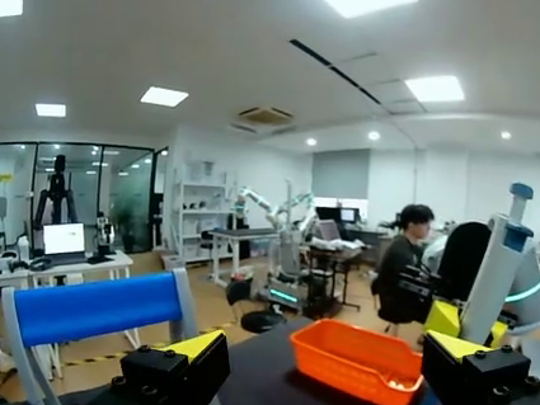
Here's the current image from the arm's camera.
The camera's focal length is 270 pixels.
Question: Depth of pixel (364, 285) from the viewer?
Answer: Roughly 3.72 m

Question: Depth of pixel (153, 249) from the viewer?
Answer: Roughly 5.62 m

Question: Depth of pixel (256, 137) from the viewer?
Answer: Roughly 5.45 m

Question: Depth of pixel (346, 66) from the viewer?
Answer: Roughly 2.49 m

